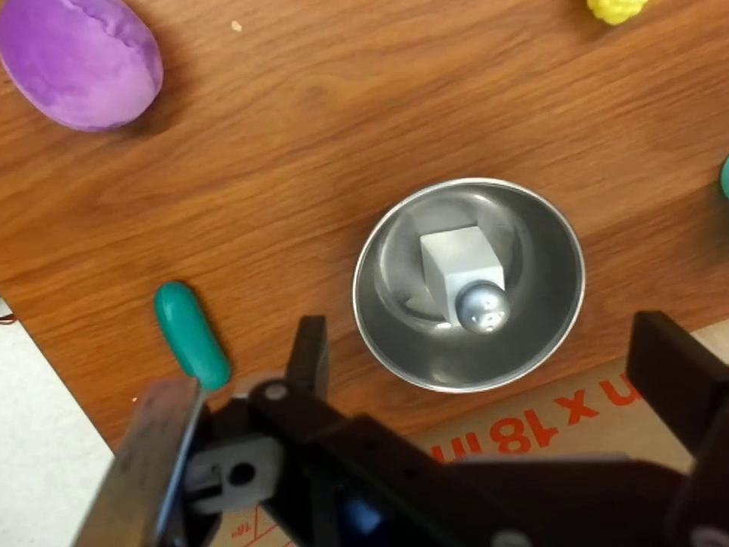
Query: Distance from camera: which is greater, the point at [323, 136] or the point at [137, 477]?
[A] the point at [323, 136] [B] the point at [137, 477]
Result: [A] the point at [323, 136]
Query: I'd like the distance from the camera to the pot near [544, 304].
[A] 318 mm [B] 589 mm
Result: [A] 318 mm
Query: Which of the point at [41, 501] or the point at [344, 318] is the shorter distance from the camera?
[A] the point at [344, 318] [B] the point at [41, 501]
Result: [A] the point at [344, 318]
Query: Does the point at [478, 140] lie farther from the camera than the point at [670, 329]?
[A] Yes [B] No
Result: [A] Yes
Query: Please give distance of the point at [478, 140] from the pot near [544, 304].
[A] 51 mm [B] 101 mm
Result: [B] 101 mm
